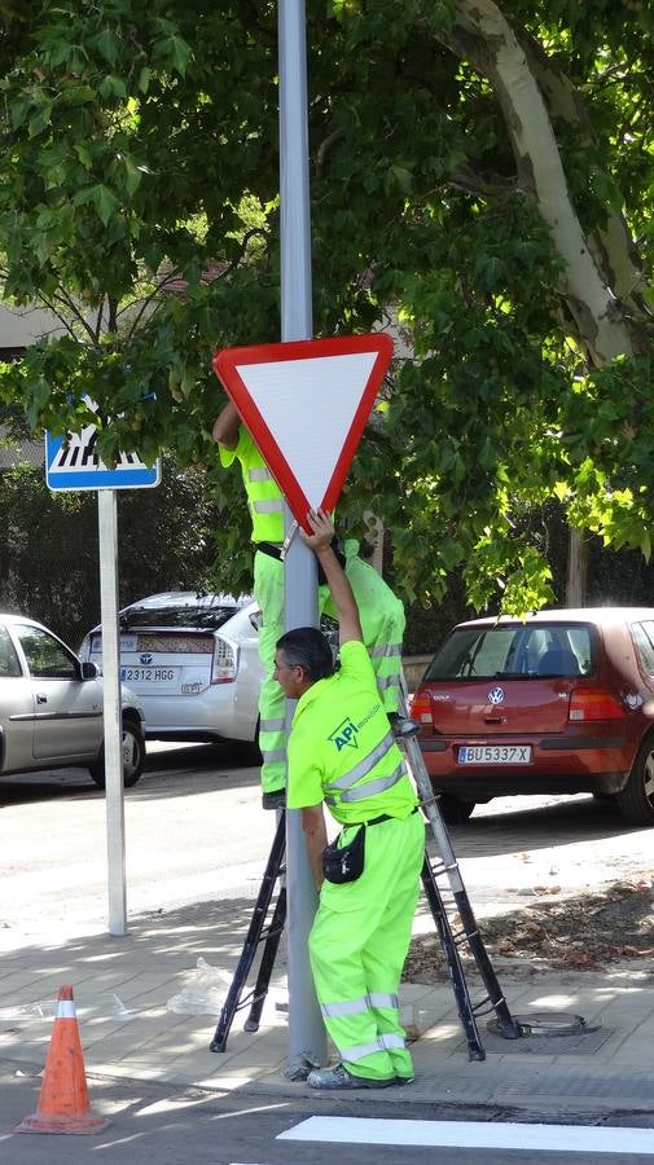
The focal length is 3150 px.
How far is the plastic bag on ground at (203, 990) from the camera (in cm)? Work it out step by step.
Endpoints: (203, 958), (172, 1013)
True size ≈ 25.6 cm
Apparent size = √((203 − 172)² + (1013 − 958)²) = 63 px
Distance from the camera = focal length × true size / apparent size = 3150 × 25.6 / 63 = 1280.0 cm
